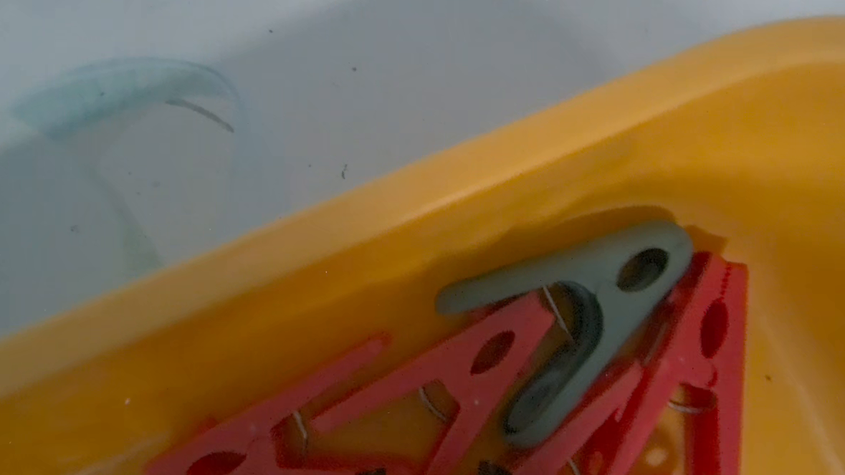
Input: If this photo were rotated 90 degrees counterclockwise, would the red clothespin at x=480, y=360 end up below or above the teal clothespin at x=619, y=273? Format: JSON
Output: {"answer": "below"}
Input: If a rail moved the gripper sideways until it reached the teal clothespin at x=619, y=273, would it carry the gripper right or left in the camera image? Format: JSON
Output: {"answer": "right"}
Input: Discarding the one that sits higher in the picture, which of the red clothespin at x=480, y=360 or the teal clothespin at x=619, y=273 is kept? Format: JSON
Output: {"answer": "the red clothespin"}
